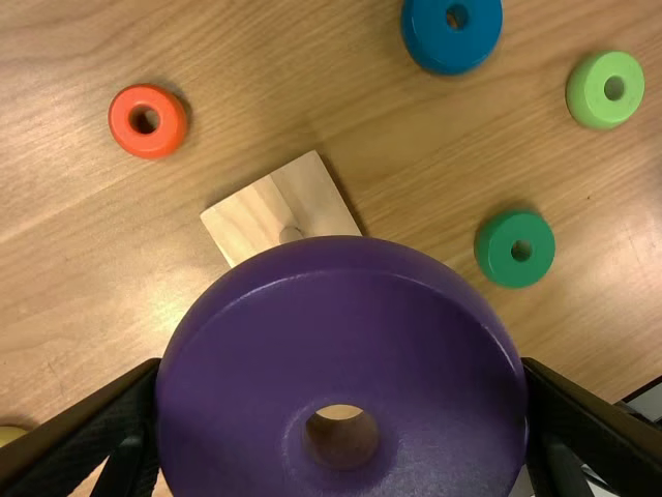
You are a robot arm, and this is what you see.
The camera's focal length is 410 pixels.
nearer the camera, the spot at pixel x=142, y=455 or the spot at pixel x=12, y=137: spot at pixel x=142, y=455
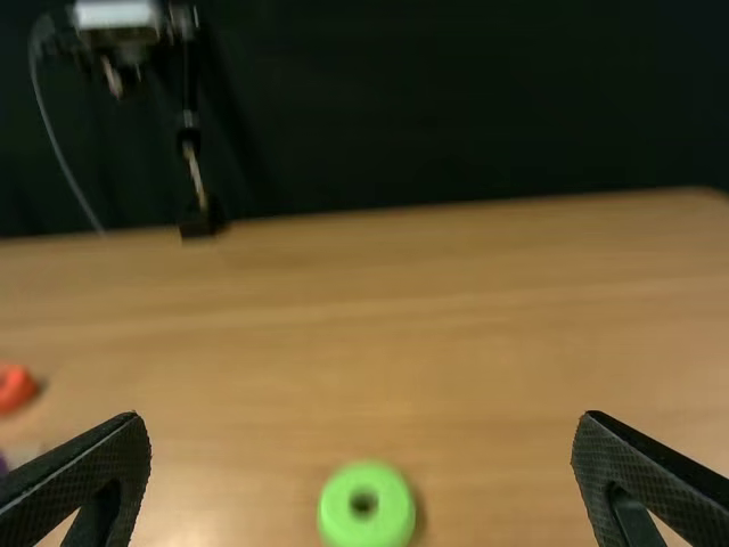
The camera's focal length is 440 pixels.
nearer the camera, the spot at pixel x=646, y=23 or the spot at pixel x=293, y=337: spot at pixel x=293, y=337
